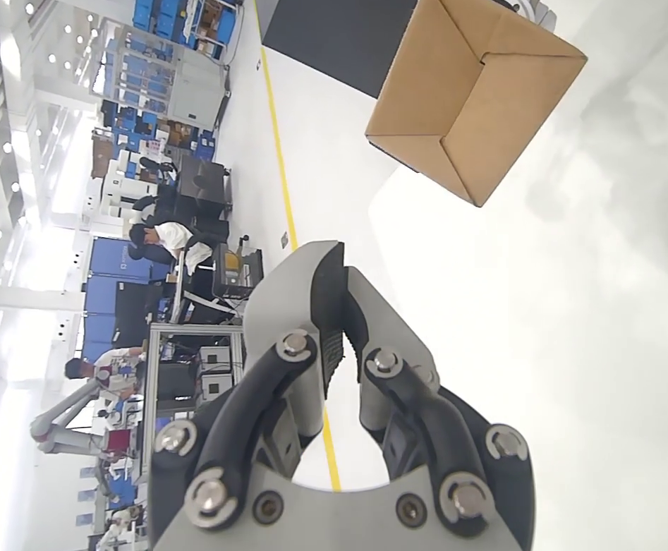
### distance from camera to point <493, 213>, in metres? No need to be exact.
0.54

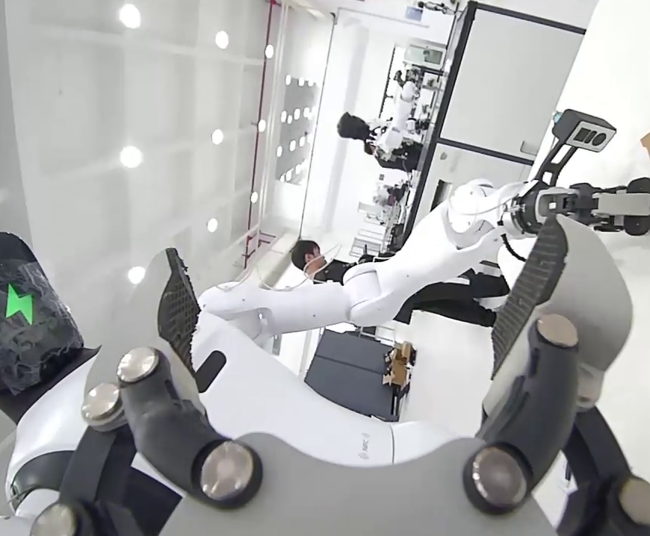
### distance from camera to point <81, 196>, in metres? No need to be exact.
4.17

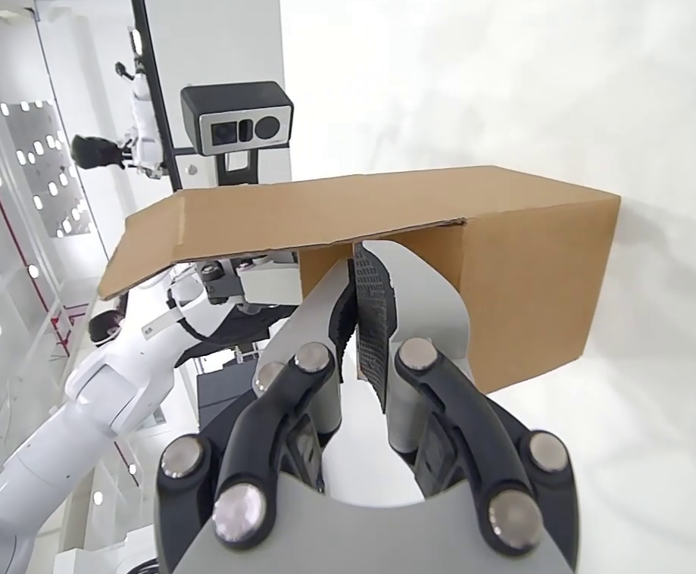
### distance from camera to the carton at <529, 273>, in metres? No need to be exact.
0.12

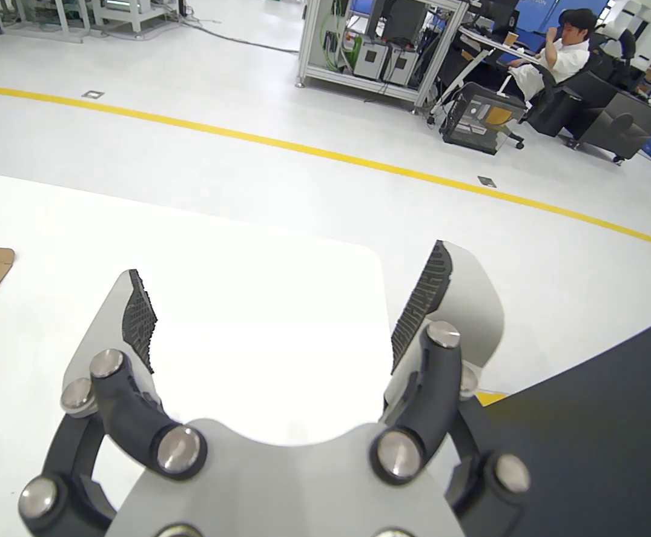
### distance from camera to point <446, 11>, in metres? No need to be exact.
2.37

